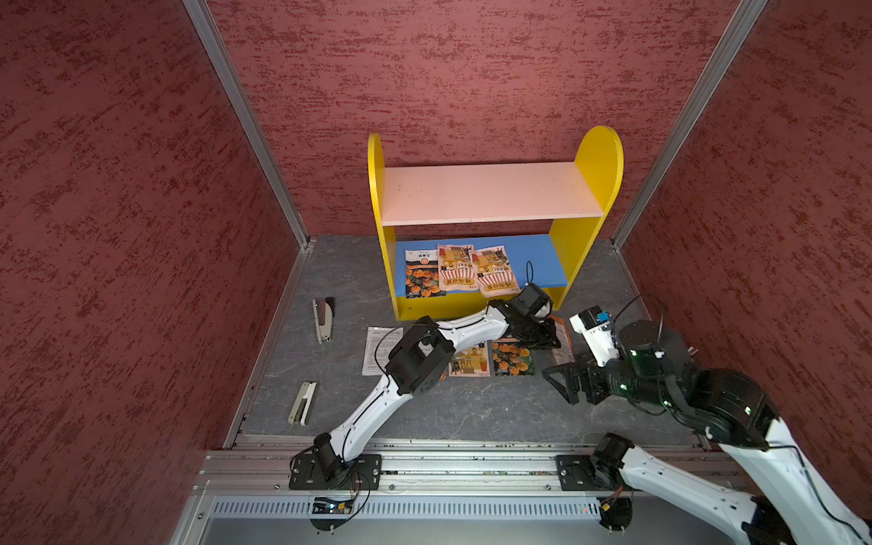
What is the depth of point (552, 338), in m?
0.824
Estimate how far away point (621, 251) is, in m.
1.270
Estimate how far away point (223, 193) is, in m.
0.828
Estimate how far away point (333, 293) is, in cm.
108.0
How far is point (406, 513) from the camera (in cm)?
71.0
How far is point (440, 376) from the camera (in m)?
0.617
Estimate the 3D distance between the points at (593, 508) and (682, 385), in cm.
47.6
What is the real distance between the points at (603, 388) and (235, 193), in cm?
96.6
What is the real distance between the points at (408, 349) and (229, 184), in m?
0.651
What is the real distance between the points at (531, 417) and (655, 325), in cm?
49.9
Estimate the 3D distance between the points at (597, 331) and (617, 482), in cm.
35.2
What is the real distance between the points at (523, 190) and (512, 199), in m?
0.045
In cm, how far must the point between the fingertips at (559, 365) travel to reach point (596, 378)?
10.3
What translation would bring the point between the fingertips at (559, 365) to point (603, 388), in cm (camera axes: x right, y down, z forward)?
3.5, 0.8, -10.3
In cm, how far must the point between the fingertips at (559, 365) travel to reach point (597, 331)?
12.4
